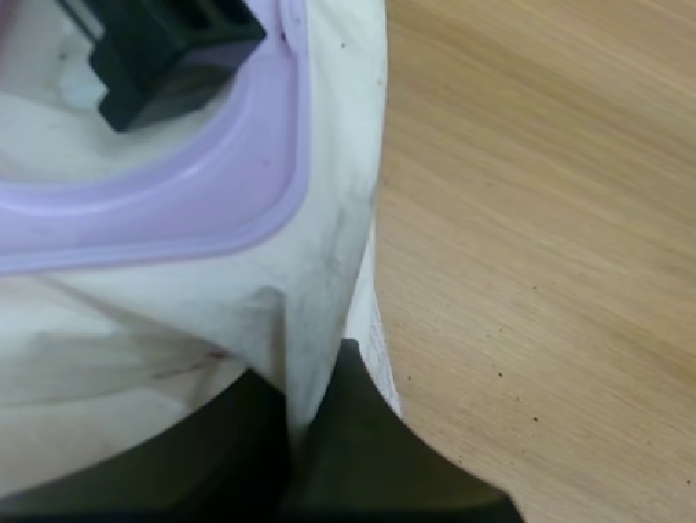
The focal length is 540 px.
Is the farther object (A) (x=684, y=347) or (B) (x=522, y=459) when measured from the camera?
(A) (x=684, y=347)

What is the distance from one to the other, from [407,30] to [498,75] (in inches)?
1.73

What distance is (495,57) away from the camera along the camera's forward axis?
0.767 ft

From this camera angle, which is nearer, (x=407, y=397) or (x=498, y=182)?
(x=407, y=397)

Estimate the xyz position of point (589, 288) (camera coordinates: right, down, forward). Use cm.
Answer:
(8.7, 1.0, 18.9)

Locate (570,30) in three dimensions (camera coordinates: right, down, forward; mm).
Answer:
(108, -112, 252)

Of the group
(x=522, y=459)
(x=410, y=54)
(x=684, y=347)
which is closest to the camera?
(x=522, y=459)

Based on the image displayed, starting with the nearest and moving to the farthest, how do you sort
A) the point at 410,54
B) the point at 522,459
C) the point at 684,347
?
the point at 522,459 < the point at 684,347 < the point at 410,54

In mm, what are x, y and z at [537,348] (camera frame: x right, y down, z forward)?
(63, 29, 175)

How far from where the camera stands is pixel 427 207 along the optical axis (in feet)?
0.630

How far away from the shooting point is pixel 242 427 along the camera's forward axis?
86mm

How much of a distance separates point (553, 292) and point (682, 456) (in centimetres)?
6.6

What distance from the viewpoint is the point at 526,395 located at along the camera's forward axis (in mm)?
167

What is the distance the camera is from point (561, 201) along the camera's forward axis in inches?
8.05

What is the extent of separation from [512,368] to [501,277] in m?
0.032

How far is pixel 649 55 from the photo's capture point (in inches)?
10.01

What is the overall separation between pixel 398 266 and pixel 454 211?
3.3 cm

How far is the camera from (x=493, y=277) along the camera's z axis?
18.4 cm

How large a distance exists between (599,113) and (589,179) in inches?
1.55

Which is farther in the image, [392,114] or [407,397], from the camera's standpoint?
[392,114]

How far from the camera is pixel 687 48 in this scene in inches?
10.29

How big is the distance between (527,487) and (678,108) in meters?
0.193

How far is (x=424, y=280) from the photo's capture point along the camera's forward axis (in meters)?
0.179
